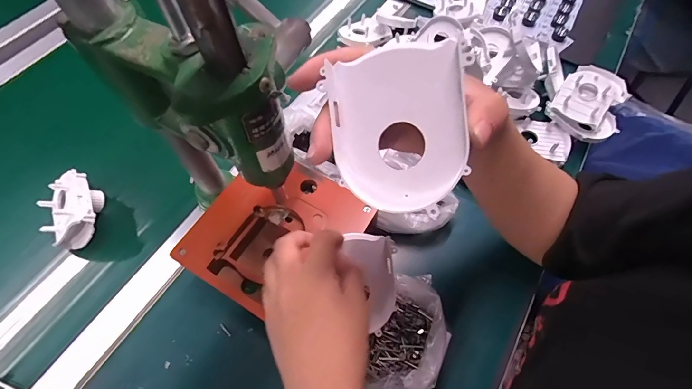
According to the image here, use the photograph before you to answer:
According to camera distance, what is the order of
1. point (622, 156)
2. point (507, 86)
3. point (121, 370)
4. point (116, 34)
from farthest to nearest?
point (622, 156) > point (507, 86) > point (121, 370) > point (116, 34)

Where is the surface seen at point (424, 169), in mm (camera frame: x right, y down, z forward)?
(39, -12, 177)

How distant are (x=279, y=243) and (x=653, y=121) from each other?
0.76m

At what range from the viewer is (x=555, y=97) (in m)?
0.47

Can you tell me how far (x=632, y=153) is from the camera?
0.72m

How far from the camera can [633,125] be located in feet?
2.24

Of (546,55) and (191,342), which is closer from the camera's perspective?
(191,342)

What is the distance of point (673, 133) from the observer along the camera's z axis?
2.098ft

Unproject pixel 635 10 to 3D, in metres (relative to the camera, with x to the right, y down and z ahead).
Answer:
(0.494, -0.313, 0.593)

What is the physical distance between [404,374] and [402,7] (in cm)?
57.2

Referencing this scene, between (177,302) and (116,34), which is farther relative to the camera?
(177,302)

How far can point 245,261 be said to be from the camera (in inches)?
14.69

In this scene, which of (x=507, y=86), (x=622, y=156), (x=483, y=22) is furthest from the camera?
(x=622, y=156)

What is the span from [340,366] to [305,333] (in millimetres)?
31

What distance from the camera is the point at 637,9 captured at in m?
0.60

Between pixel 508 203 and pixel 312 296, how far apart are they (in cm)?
18.6

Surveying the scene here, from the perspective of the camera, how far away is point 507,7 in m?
0.58

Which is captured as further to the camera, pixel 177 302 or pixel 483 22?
pixel 483 22

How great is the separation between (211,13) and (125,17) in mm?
106

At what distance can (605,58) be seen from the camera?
0.62 metres

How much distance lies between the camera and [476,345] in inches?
15.45

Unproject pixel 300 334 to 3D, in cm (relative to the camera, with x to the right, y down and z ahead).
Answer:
(-3.0, 9.2, 24.1)

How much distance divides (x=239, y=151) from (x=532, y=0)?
2.031ft
